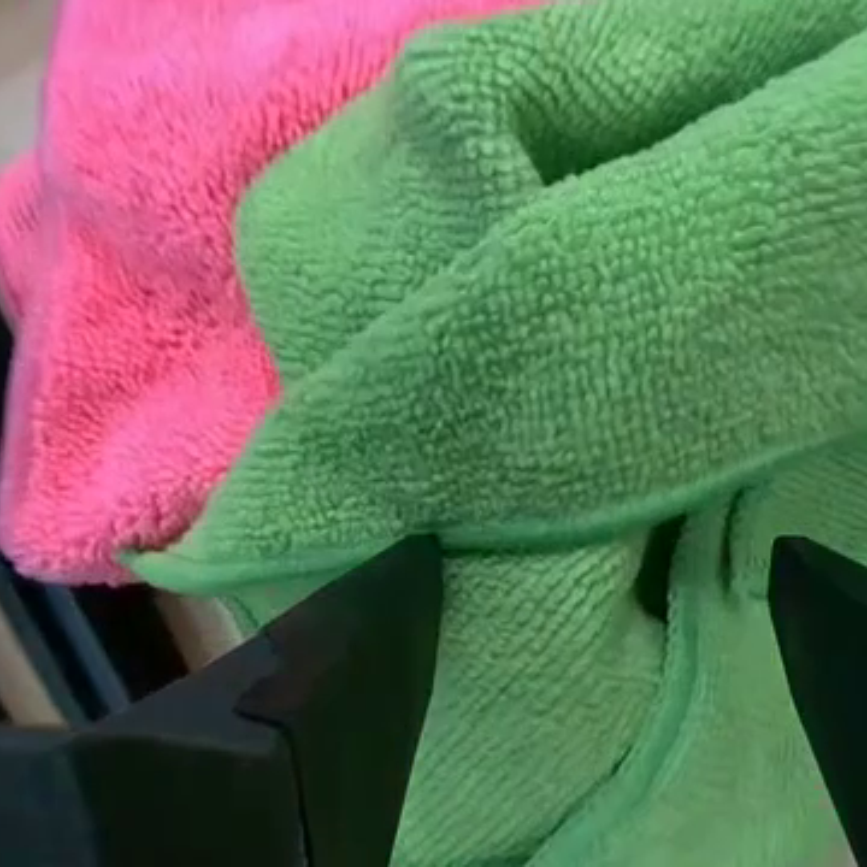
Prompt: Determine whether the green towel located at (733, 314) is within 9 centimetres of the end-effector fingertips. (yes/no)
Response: yes

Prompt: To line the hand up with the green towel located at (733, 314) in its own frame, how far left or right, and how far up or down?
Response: 1.5 centimetres to the right; 3.6 centimetres up

